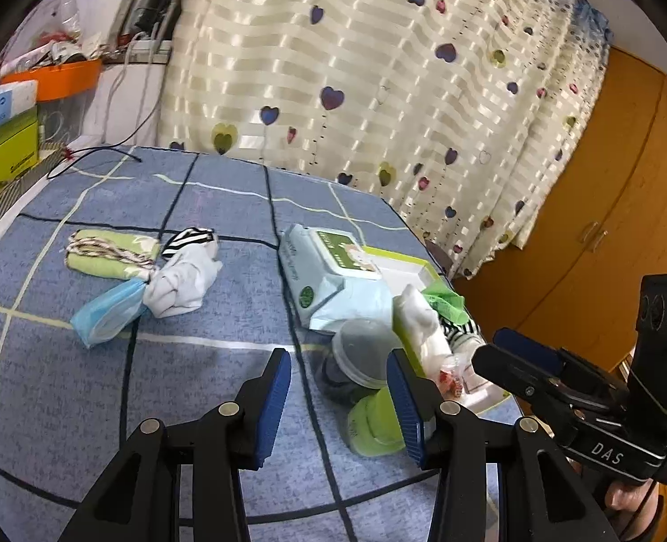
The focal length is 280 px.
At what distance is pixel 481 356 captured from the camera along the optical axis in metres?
0.129

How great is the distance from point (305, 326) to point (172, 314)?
0.455 feet

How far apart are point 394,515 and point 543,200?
3.819 ft

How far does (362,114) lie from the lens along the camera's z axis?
24.54 inches

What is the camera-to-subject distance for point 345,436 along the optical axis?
0.214 meters

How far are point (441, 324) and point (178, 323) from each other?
0.341 meters

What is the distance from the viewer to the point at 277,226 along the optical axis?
427mm

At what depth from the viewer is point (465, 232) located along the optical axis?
1.004 meters

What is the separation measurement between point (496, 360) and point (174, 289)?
0.251 metres

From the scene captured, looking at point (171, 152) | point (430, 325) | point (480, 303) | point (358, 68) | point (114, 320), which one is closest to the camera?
point (114, 320)

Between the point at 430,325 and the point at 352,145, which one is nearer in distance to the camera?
the point at 430,325

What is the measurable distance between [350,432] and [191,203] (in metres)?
0.380

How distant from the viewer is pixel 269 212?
1.472 ft

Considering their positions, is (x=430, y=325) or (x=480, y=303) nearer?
(x=430, y=325)

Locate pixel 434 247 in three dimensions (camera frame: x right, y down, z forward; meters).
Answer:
(0.410, -0.099, 1.063)

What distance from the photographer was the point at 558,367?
13.6cm

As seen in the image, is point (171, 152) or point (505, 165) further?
point (505, 165)

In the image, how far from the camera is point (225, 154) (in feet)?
1.834

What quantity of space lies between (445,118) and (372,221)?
0.418 metres

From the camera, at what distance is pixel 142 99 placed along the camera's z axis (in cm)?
46.2

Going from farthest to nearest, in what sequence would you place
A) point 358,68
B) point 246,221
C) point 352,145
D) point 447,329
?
point 352,145 > point 358,68 > point 246,221 > point 447,329

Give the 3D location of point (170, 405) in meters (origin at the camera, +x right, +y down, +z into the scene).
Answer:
(-0.130, 0.104, 0.169)

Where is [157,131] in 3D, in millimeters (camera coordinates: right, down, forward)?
(-397, -322, 469)
